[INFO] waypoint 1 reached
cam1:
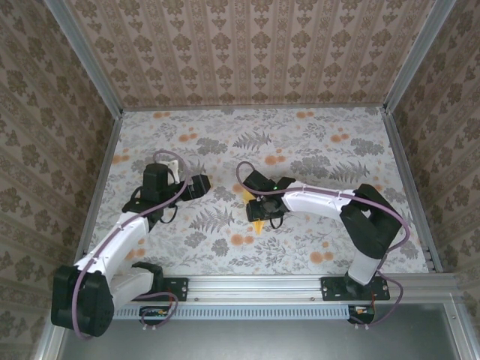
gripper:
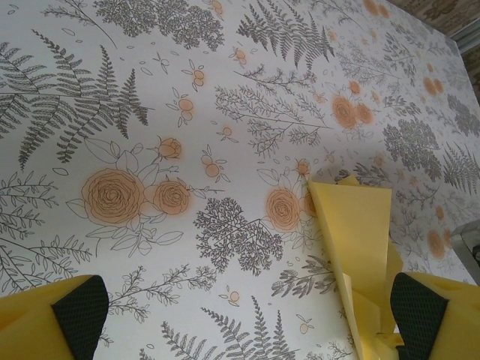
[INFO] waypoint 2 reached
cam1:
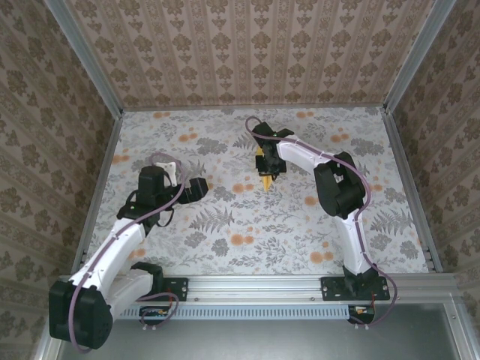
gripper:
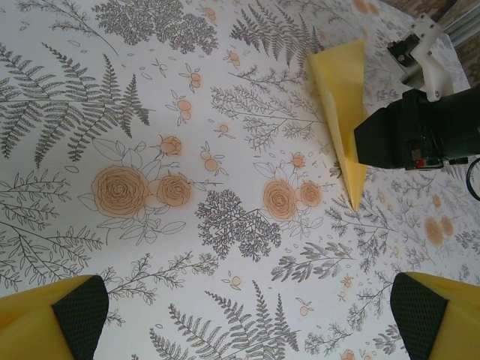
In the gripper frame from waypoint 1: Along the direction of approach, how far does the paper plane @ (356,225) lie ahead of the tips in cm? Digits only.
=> 15.6
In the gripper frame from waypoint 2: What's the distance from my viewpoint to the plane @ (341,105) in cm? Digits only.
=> 35.0
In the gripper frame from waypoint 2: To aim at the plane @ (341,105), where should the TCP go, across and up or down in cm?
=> 11.6 to the right, 0.0 up
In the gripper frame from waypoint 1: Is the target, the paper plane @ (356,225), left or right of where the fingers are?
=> right
